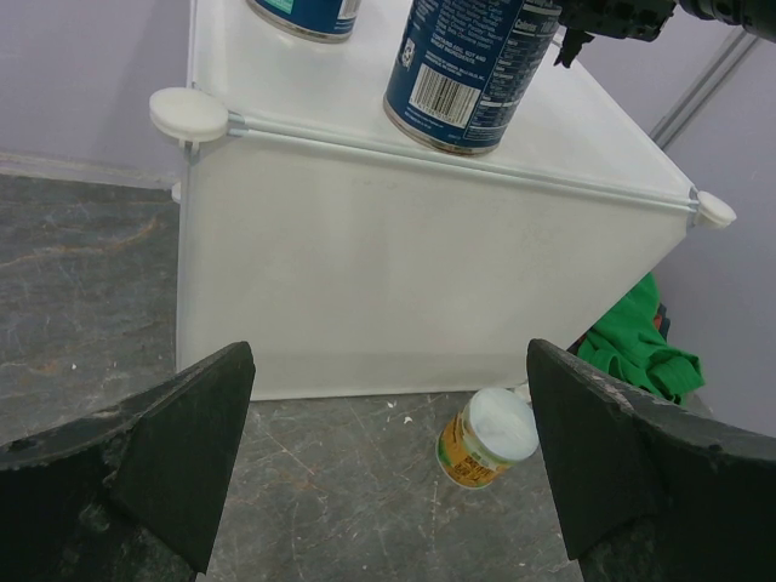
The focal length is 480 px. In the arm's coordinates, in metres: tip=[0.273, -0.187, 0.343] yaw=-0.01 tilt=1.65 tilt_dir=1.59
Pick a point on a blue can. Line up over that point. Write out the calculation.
Blue can: pixel (469, 53)
Where the gripper would land: below the picture
Error right in the picture ≈ 0.028 m
Error up in the picture ≈ 0.165 m
Picture right, in the arm's axes = (cos(yaw), sin(yaw)) = (cos(-0.01), sin(-0.01)) = (1.000, -0.010)
Picture up, in the arm's axes = (-sin(yaw), cos(yaw)) = (0.010, 1.000)
Move = error right × picture right + error up × picture up = 0.028 × (1.000, -0.010) + 0.165 × (0.010, 1.000) = (0.030, 0.165) m
Goal = tip + move = (0.273, -0.187) + (0.030, 0.165) = (0.303, -0.022) m
Length of the move = √(0.030² + 0.165²) = 0.168 m
Lined up already (within 0.02 m)? 0.168 ≥ 0.02, so no
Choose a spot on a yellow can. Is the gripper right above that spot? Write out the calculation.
Yellow can: pixel (491, 435)
Where the gripper would land: below the picture
Error right in the picture ≈ 0.190 m
Error up in the picture ≈ 0.122 m
Picture right, in the arm's axes = (cos(yaw), sin(yaw)) = (cos(-0.01), sin(-0.01)) = (1.000, -0.010)
Picture up, in the arm's axes = (-sin(yaw), cos(yaw)) = (0.010, 1.000)
Move = error right × picture right + error up × picture up = 0.190 × (1.000, -0.010) + 0.122 × (0.010, 1.000) = (0.191, 0.120) m
Goal = tip + move = (0.273, -0.187) + (0.191, 0.120) = (0.464, -0.067) m
Length of the move = √(0.191² + 0.120²) = 0.226 m
Lined up (within 0.02 m)? 0.226 ≥ 0.02, so no
